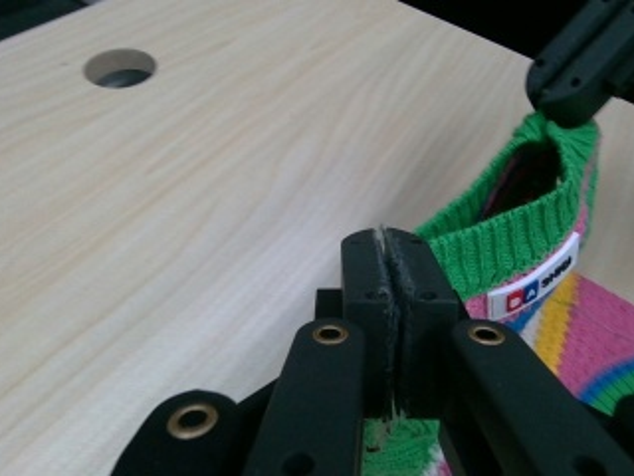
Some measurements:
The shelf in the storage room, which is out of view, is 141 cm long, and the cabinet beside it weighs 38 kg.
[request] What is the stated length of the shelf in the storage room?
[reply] The stated length of the shelf is 141 cm.
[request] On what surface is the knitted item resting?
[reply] It is resting on a light-coloured tabletop with a wood-grain pattern.
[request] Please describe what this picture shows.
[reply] A black robotic gripper is positioned over a table beside a colourful knitted item with a green ribbed edge and a white label, while part of another black device is visible at the upper right.
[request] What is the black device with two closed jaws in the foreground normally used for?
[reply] Gripping and holding objects
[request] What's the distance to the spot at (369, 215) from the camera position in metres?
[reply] Close to 0.263 m.
